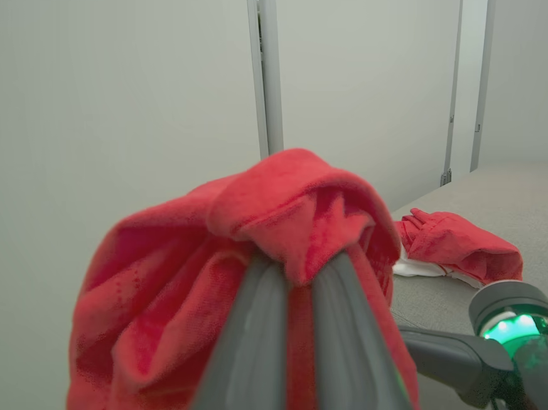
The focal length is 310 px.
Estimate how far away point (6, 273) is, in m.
0.463
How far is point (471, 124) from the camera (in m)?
1.306
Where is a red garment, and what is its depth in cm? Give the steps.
Position in the image: (445, 241)
Endpoints: (452, 268), (468, 221)
Apparent span = sqrt((468 - 452)^2 + (268 - 221)^2) = 50 px
True span ≈ 7.8 cm
Depth = focal length * true span / apparent span = 310 * 7.8 / 50 = 48.4 cm
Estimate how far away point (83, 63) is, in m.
0.481
